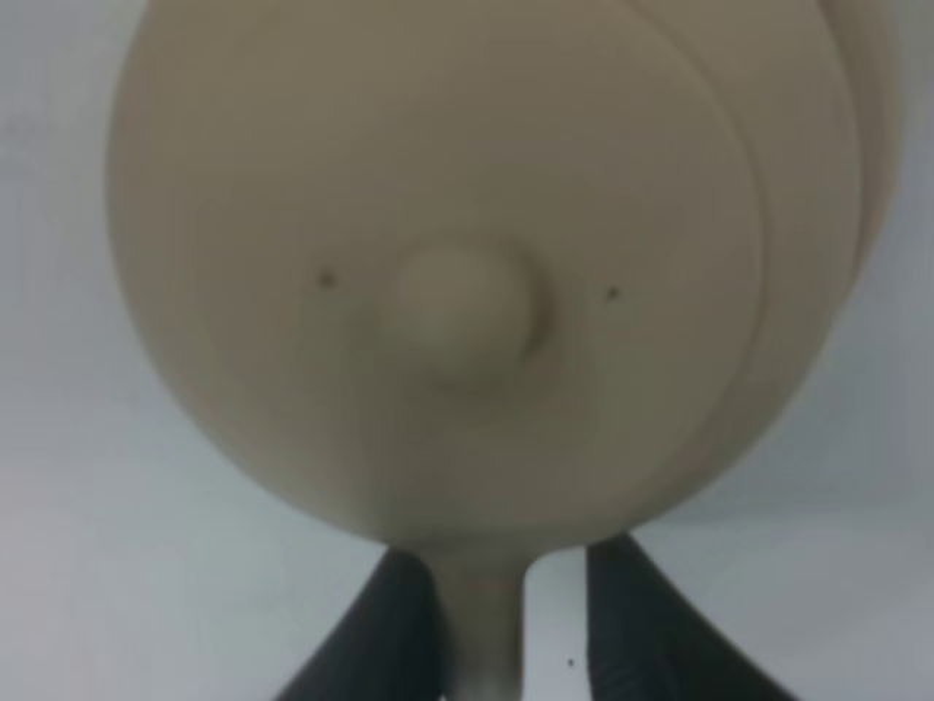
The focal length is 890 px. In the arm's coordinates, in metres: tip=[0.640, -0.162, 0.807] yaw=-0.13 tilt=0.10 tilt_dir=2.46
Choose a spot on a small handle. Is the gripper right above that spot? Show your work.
Small handle: at (482, 636)
Spot straight below the gripper: (488, 573)
Error right in the image ≈ -0.001 m
Error up in the image ≈ -0.001 m
Image right, in the arm's axes = (cos(yaw), sin(yaw)) = (cos(-0.13), sin(-0.13)) = (0.992, -0.130)
Image up, in the arm's axes = (-sin(yaw), cos(yaw)) = (0.130, 0.992)
Move = error right × image right + error up × image up = -0.001 × (0.992, -0.130) + (-0.001) × (0.130, 0.992) = (-0.001, -0.001) m
Goal = tip + move = (0.640, -0.162) + (-0.001, -0.001) = (0.639, -0.163) m
Length of the move = √((-0.001)² + (-0.001)²) = 0.001 m
Lined up (within 0.02 m)? 0.001 < 0.02, so yes
